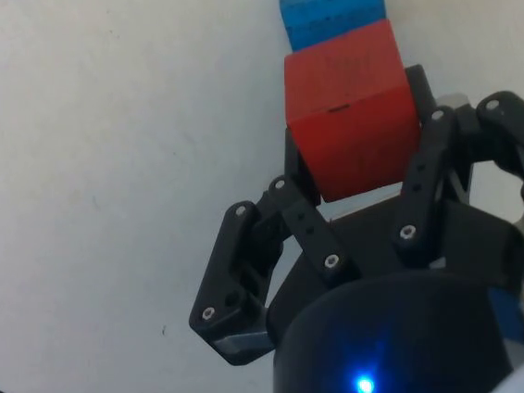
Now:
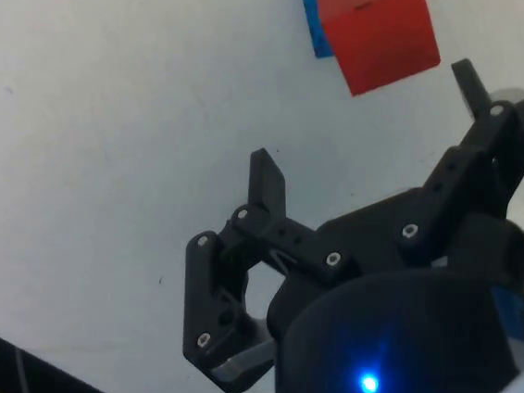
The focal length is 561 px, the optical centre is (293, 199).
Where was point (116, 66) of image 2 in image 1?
[95, 107]
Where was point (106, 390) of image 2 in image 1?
out of view
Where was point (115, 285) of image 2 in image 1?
[117, 335]
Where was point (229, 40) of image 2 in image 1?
[213, 74]
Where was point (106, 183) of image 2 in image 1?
[97, 230]
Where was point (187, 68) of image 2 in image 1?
[171, 105]
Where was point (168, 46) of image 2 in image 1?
[149, 84]
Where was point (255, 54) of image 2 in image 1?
[243, 87]
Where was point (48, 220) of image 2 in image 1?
[41, 270]
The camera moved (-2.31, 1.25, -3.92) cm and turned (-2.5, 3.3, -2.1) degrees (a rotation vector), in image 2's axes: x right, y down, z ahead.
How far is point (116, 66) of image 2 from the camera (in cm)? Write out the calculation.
Same point in image 1: (95, 107)
Lens distortion: small
With the camera's turn undone = (95, 107) rotated by (2.5, -3.3, 2.1) degrees = (60, 71)
Parallax in x = 60 - 116 = -56 px
Pixels from centre = 60 - 293 = -233 px
Depth = (focal length * move right - pixels from centre * move ahead) / parallax = (561 * (-2.31) - (-233) * (-3.92)) / (-56) = (-1295.91 - 913.36) / (-56) = -2209.27 / (-56) = 39.5 cm
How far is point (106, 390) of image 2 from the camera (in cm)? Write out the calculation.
Same point in image 1: out of view, so can't triangulate
Estimated depth ~ 75.8 cm
